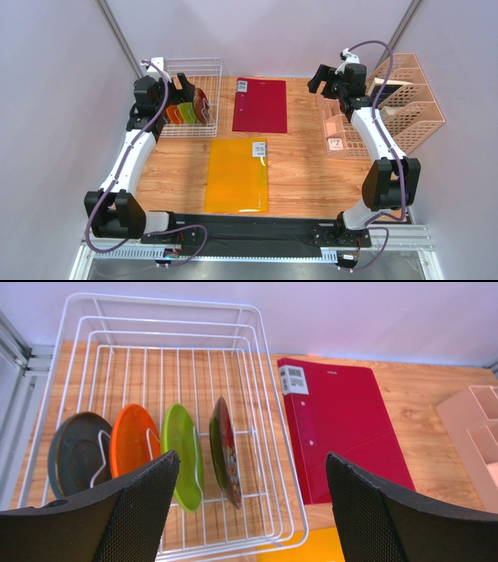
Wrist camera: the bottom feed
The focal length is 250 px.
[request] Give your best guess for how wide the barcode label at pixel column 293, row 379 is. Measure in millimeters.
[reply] 57 mm
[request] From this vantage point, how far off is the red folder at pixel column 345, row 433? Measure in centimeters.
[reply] 51.7 cm
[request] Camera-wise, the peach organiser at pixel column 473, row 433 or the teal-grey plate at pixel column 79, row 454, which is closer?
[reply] The teal-grey plate
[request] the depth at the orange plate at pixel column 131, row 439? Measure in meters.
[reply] 0.327 m
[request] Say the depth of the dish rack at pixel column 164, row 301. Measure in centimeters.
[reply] 42.1 cm
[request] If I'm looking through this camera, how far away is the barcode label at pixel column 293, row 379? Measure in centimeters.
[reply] 54.2 cm
